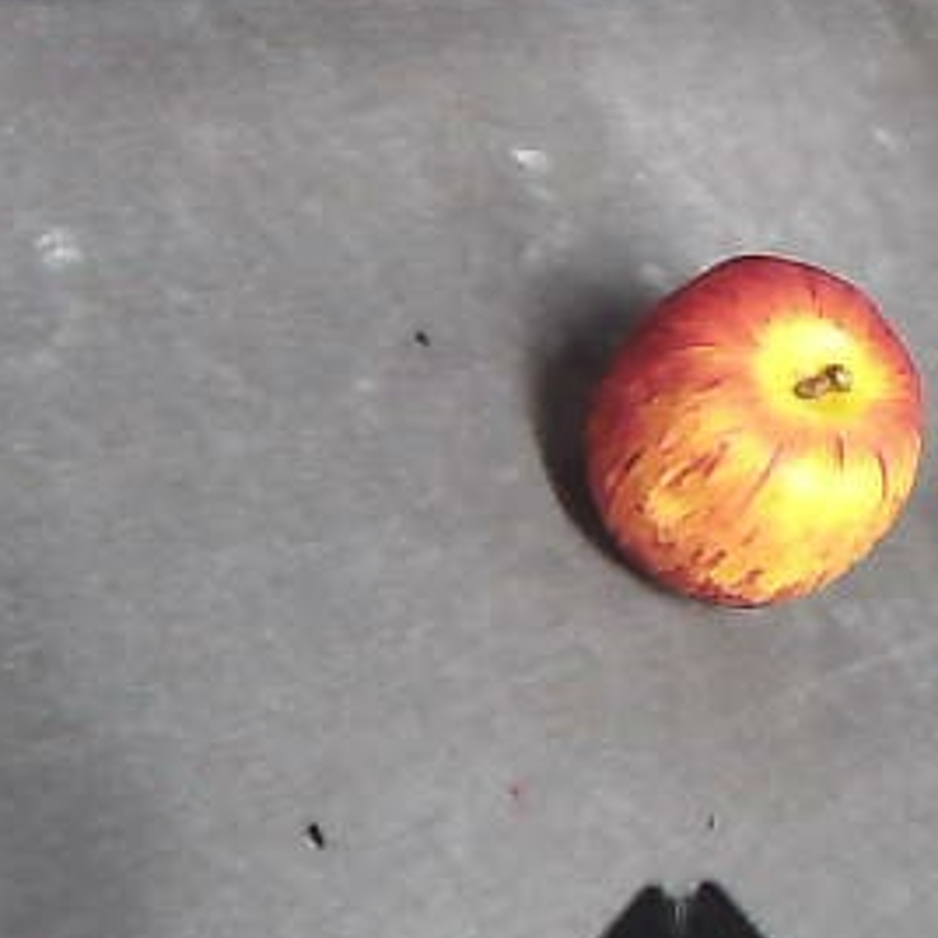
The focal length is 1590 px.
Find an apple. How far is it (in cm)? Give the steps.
Pixel: (754, 421)
Opposite edges: (630, 560), (877, 312)
Size in pixels = √((877 − 630)² + (560 − 312)²) = 350 px
Real size ≈ 7.8 cm
Depth = focal length × real size ÷ size in pixels = 1590 × 7.8 ÷ 350 = 35.4 cm
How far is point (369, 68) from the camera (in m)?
0.404
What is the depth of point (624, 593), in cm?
37.1
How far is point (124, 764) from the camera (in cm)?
30.0
